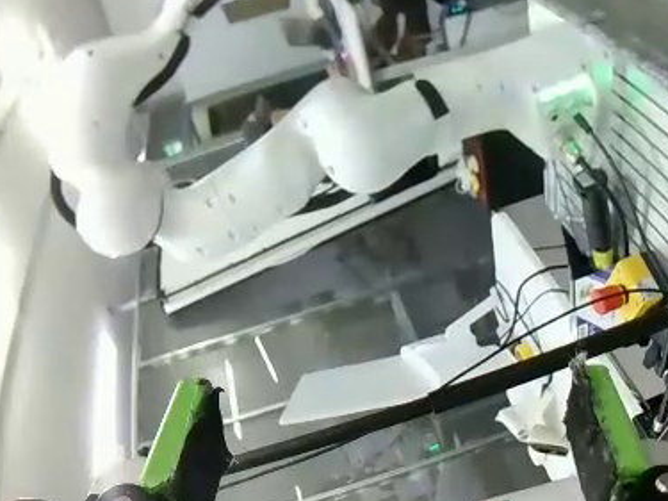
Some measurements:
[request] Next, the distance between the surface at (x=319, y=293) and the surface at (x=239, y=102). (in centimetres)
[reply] 284.9 cm
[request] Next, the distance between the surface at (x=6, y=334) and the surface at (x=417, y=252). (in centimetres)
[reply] 236.0 cm
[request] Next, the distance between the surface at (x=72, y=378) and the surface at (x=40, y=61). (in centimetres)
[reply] 196.7 cm
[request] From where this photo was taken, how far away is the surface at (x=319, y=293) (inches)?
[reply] 147.7 in
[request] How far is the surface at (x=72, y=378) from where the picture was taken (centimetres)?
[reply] 293.9 cm
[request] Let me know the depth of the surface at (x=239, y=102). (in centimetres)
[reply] 594.7 cm
